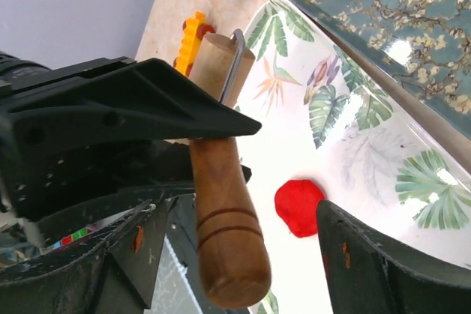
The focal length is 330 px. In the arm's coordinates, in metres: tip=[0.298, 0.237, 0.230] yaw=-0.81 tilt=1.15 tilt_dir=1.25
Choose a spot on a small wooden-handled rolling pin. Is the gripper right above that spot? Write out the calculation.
Small wooden-handled rolling pin: pixel (235, 272)
Spot straight below the gripper: (239, 205)
Gap right in the image ≈ 0.018 m
Gap up in the image ≈ -0.023 m
Image right, in the arm's axes = (cos(yaw), sin(yaw)) = (cos(-0.81), sin(-0.81)) = (0.689, -0.724)
Image up, in the arm's axes = (-sin(yaw), cos(yaw)) = (0.724, 0.689)
Move = gap right × image right + gap up × image up = 0.018 × (0.689, -0.724) + (-0.023) × (0.724, 0.689) = (-0.004, -0.029) m
Goal = tip + move = (0.298, 0.237) + (-0.004, -0.029) = (0.294, 0.208) m
Distance to move = √((-0.004)² + (-0.029)²) = 0.029 m
Lined up (within 0.02 m)? 0.029 ≥ 0.02, so no
